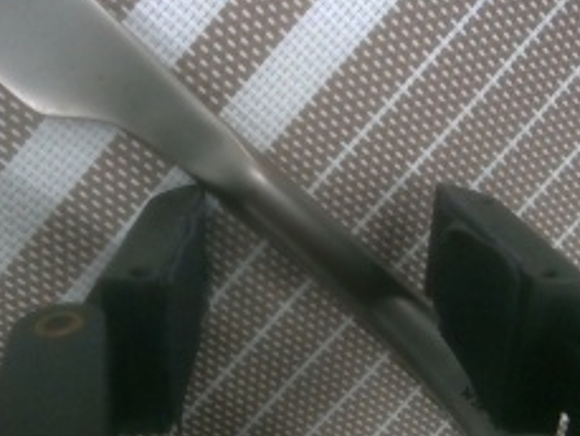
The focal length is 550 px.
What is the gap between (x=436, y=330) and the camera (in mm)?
111

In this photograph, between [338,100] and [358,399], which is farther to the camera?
[358,399]

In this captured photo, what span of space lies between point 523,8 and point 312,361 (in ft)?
0.303

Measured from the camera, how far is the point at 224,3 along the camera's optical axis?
0.103 metres

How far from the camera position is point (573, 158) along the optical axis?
13.2 centimetres

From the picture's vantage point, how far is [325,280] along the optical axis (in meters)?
0.120

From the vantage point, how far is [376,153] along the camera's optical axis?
121mm

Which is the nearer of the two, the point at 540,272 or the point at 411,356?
the point at 540,272

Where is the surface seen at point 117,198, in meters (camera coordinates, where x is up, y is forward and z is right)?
(0.004, 0.112, -0.035)

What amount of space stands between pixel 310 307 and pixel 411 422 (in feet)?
0.149

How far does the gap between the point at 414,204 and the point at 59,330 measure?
0.283 feet

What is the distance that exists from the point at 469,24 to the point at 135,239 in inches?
3.29

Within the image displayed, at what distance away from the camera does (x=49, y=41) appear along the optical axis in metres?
0.095

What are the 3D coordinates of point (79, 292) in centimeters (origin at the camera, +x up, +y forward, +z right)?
(-1.6, 11.5, -4.4)

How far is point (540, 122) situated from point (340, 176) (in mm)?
48

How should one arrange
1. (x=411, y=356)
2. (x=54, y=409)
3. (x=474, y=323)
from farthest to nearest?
(x=411, y=356), (x=474, y=323), (x=54, y=409)

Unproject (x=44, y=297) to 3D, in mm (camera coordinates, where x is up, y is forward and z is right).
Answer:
(-17, 116, -52)

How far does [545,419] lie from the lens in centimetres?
7.5

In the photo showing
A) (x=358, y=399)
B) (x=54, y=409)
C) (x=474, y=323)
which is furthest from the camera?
(x=358, y=399)

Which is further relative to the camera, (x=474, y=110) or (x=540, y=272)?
(x=474, y=110)

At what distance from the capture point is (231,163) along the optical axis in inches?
4.26

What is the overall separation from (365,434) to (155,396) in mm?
89

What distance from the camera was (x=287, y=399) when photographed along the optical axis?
0.137 m
